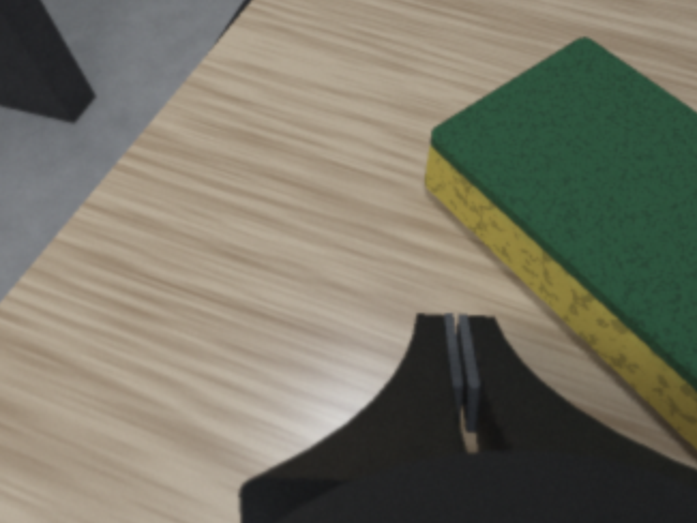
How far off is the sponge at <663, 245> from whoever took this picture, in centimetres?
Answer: 12.9 centimeters
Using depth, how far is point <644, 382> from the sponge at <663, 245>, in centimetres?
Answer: 3.5 centimeters
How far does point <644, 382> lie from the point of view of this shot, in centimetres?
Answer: 13.2 centimeters
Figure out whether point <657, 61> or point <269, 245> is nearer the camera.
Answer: point <269, 245>
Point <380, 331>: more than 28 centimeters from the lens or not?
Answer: no
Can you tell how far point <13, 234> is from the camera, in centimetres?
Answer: 116.1 centimeters
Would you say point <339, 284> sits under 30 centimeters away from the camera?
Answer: yes
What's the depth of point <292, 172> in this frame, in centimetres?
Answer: 17.6 centimeters
